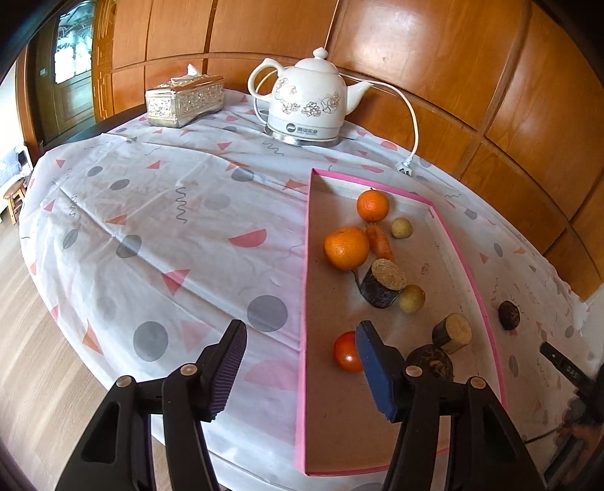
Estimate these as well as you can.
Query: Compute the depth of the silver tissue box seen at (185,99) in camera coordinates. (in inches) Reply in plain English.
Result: About 14.0 inches.
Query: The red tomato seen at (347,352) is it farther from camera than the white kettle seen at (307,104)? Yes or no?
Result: No
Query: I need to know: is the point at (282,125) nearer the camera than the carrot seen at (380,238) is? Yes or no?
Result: No
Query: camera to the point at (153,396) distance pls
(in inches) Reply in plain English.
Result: The point at (153,396) sits about 2.4 inches away.
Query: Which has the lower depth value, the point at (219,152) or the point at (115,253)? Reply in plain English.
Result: The point at (115,253) is nearer.
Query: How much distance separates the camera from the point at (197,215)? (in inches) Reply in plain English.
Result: That's 8.9 inches.
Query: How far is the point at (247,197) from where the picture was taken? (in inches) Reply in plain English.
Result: I'd estimate 10.3 inches.
